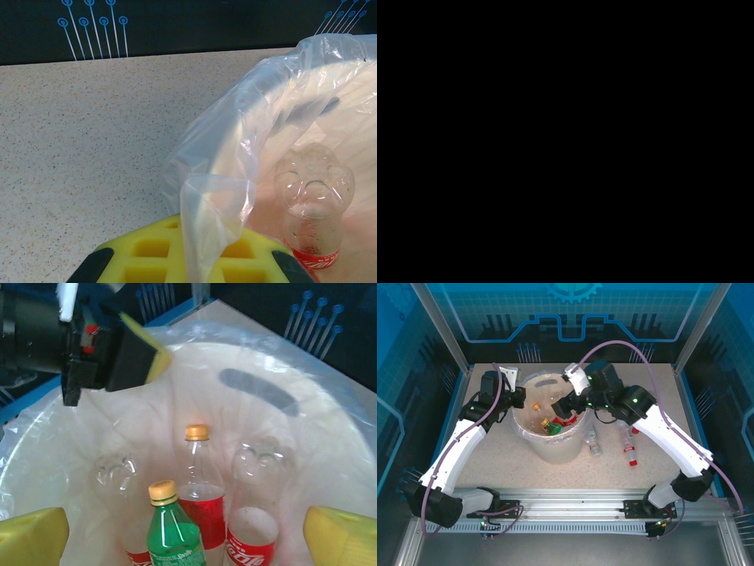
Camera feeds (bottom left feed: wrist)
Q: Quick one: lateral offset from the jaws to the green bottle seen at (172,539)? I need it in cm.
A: 1.3 centimeters to the left, roughly.
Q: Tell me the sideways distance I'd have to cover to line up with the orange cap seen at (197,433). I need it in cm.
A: 1.8 centimeters to the right to line up with the orange cap seen at (197,433).
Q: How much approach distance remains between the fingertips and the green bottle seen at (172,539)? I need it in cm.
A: Still 11.2 centimeters.
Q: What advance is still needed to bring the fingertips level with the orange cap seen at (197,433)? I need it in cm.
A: Something like 22.0 centimeters.
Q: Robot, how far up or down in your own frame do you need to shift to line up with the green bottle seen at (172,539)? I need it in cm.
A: Shift 14.8 centimeters down to line up.
